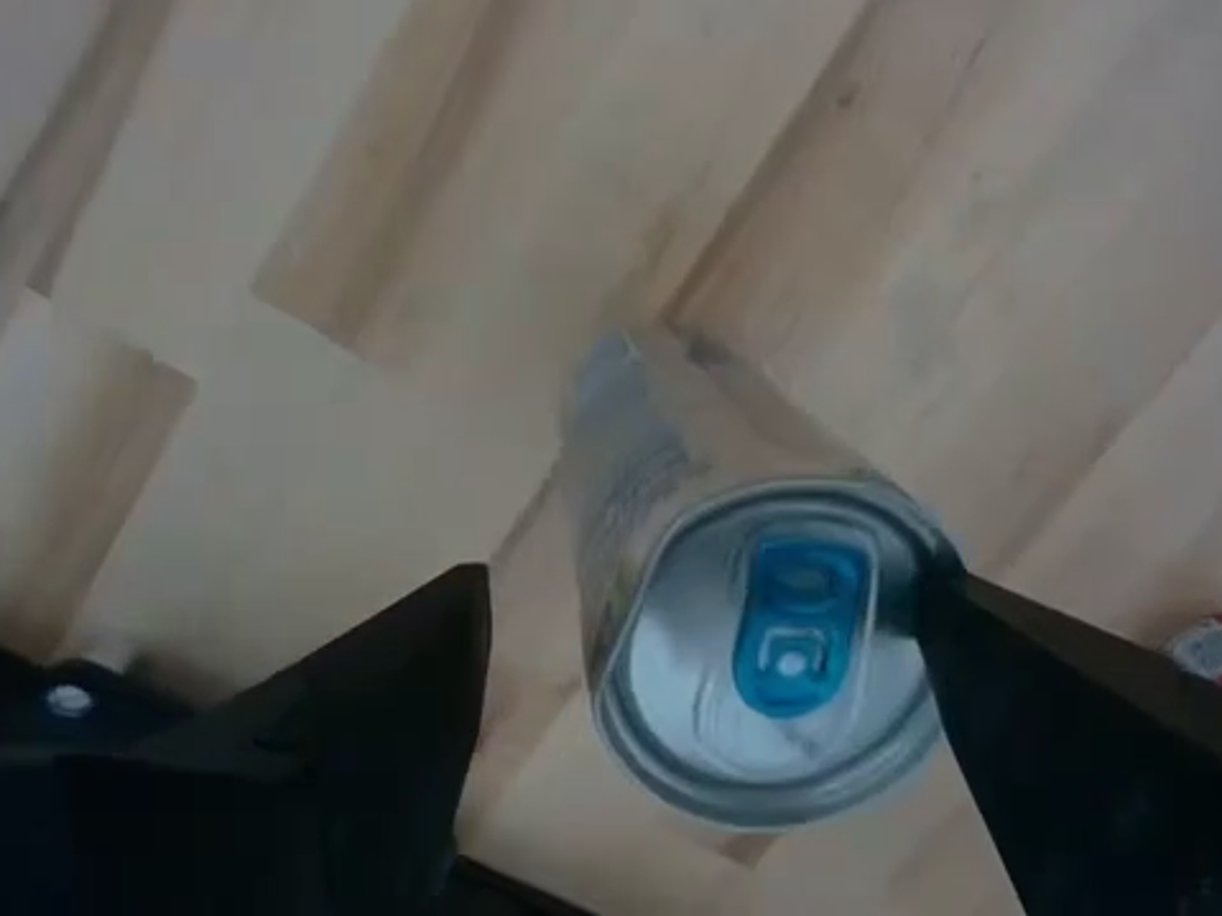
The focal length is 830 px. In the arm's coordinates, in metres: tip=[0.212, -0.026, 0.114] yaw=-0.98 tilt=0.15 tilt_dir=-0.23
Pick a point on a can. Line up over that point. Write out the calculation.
Can: pixel (758, 554)
Going straight down, the gripper lands at: (722, 604)
Gap right in the picture ~ 0.004 m
Gap up in the picture ~ 0.007 m
Picture right, in the arm's axes = (cos(yaw), sin(yaw)) = (cos(-0.98), sin(-0.98)) = (0.557, -0.830)
Picture up, in the arm's axes = (-sin(yaw), cos(yaw)) = (0.830, 0.557)
Move = gap right * picture right + gap up * picture up = 0.004 * (0.557, -0.830) + 0.007 * (0.830, 0.557) = (0.008, 0.001) m
New position = tip + move = (0.212, -0.026) + (0.008, 0.001) = (0.220, -0.025) m
Distance to move = sqrt(0.008**2 + 0.001**2) = 0.008 m
Lined up before moving (within 0.02 m)? 0.008 < 0.02, so yes
